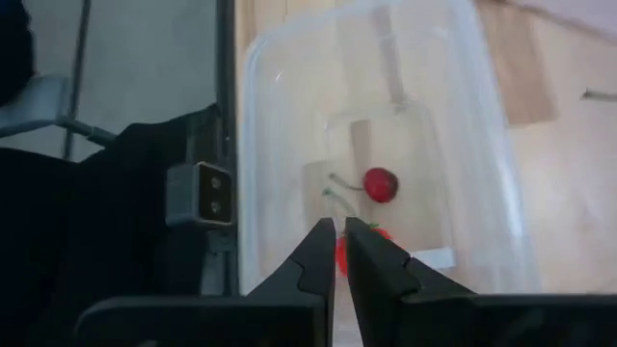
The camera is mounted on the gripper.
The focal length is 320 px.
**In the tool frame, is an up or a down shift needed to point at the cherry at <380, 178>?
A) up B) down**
B

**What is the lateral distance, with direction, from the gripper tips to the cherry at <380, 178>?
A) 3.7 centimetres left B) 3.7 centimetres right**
B

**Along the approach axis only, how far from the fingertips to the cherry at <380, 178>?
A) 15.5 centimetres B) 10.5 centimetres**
B

